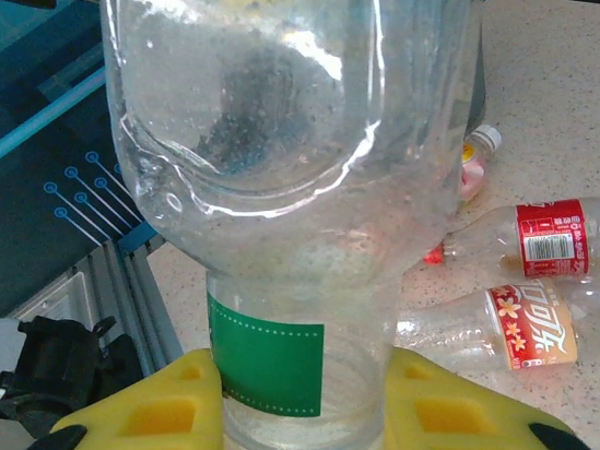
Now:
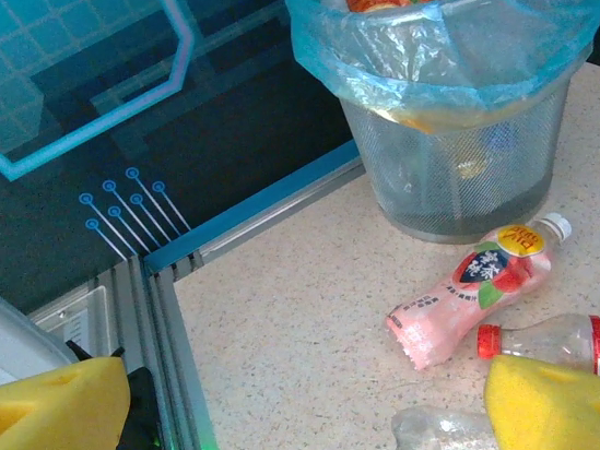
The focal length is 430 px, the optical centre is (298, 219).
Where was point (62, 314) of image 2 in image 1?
[45, 303]
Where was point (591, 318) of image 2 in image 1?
[517, 206]
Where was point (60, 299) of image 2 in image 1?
[42, 292]
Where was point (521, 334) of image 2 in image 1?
[461, 234]
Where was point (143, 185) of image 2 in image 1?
[105, 168]
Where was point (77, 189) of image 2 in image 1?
[39, 179]
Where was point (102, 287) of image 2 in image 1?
[80, 273]
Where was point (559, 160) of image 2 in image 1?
[493, 83]
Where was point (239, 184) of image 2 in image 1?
hidden
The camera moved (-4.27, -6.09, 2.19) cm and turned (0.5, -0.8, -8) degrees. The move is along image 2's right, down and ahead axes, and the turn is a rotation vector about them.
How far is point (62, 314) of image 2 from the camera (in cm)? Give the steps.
In image 1: (45, 303)
Lens distortion: small
Without the rotation = (45, 303) rotated by (-0.5, 0.8, 8) degrees = (43, 271)
Shift in y = 271 − 314 = -43 px
Pixels from centre = 271 − 219 = 52 px
Depth = (focal length × move down − pixels from centre × move ahead) ÷ shift = (430 × (-6.09) − 52 × 2.19) ÷ (-43) = (-2618.7 − 113.88) ÷ (-43) = -2732.58 ÷ (-43) = 63.5 cm
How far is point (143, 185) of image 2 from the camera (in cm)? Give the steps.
In image 1: (105, 168)
Lens distortion: small
Without the rotation = (105, 168) rotated by (-0.5, 0.8, 8) degrees = (121, 146)
Shift in y = 146 − 185 = -39 px
Pixels from centre = 146 − 219 = -73 px
Depth = (focal length × move down − pixels from centre × move ahead) ÷ shift = (430 × (-6.09) − (-73) × 2.19) ÷ (-39) = (-2618.7 − (-159.87)) ÷ (-39) = -2458.83 ÷ (-39) = 63.0 cm
